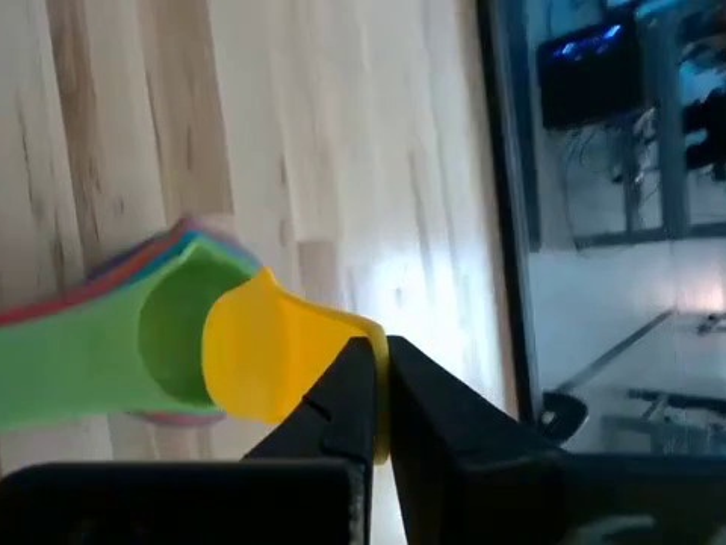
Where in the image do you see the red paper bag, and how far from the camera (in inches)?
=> Can't see any red paper bag
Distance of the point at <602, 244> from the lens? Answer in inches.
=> About 95.6 inches
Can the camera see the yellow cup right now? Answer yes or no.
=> Yes
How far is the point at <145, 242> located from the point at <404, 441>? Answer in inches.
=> About 8.2 inches
